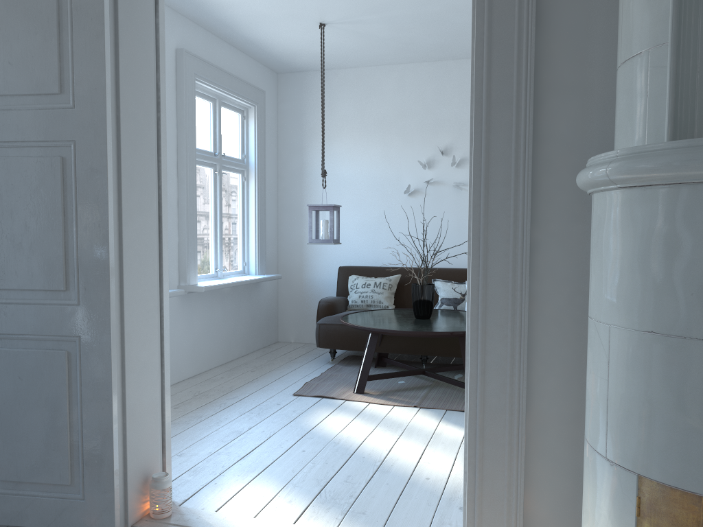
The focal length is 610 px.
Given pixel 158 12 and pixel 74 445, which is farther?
pixel 158 12

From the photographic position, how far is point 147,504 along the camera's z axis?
8.13 feet

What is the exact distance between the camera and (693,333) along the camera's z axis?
1225 millimetres

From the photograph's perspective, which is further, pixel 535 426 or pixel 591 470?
pixel 535 426

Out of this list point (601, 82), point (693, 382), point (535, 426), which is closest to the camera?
point (693, 382)

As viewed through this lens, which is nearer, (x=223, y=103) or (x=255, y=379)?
(x=255, y=379)

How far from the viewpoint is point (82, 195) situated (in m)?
2.22

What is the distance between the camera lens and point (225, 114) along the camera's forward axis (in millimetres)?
5469

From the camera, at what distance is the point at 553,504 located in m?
1.90

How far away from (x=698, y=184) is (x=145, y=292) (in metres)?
1.96

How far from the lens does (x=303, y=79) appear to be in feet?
20.5

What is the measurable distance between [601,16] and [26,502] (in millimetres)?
2619

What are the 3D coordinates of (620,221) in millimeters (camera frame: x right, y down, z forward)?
(606, -120, 1371)

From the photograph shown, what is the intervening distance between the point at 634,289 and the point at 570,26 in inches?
35.3

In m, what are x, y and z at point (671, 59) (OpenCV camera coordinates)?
(0.68, -0.46, 1.29)

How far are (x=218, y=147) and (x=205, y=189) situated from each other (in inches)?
15.9

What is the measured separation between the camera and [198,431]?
11.6ft

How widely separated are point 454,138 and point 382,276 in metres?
1.49

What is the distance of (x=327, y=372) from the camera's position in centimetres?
495

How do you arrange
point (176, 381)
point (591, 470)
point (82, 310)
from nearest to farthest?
point (591, 470) < point (82, 310) < point (176, 381)

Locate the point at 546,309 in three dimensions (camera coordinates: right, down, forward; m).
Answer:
(0.60, 0.11, 1.87)

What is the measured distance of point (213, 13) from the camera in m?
4.60

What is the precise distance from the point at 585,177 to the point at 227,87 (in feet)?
14.1
